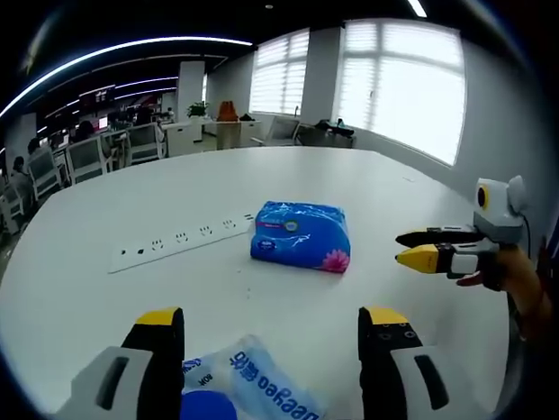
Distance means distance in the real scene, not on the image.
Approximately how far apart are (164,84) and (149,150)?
13.653 ft

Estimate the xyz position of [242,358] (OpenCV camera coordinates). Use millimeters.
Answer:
(-32, 126, 125)

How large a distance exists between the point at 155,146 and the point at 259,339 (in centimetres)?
287.7

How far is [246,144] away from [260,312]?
10.882 ft

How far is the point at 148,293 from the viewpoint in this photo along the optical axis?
17.6cm

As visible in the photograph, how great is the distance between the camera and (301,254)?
24.8 centimetres

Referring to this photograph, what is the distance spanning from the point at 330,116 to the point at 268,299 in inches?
105.20

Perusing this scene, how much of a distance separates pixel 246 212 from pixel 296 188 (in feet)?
0.591

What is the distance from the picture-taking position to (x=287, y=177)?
0.571 m

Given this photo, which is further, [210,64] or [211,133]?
[210,64]

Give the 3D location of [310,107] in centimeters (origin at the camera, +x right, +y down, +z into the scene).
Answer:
(47.3, -158.5, 262.0)

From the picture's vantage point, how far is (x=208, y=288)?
20.4 centimetres

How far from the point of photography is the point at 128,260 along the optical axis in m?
0.210

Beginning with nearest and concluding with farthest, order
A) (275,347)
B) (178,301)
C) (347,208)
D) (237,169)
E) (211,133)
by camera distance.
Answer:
(275,347), (178,301), (347,208), (237,169), (211,133)

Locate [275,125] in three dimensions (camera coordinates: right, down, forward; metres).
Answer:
(-0.045, -1.119, 2.358)

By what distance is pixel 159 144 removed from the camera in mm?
2239

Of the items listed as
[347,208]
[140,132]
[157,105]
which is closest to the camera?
[347,208]

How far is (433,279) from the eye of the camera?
0.242 metres

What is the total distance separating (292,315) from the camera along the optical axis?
18.6cm

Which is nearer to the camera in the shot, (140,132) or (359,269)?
(359,269)

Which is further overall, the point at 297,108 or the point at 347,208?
the point at 297,108

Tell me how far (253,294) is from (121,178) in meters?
0.618

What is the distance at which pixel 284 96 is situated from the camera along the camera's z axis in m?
3.131
